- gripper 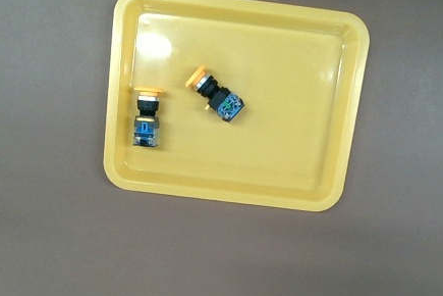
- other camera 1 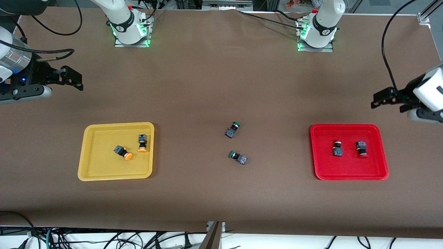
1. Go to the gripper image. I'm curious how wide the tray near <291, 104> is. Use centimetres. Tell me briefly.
Just about 33.5 cm.
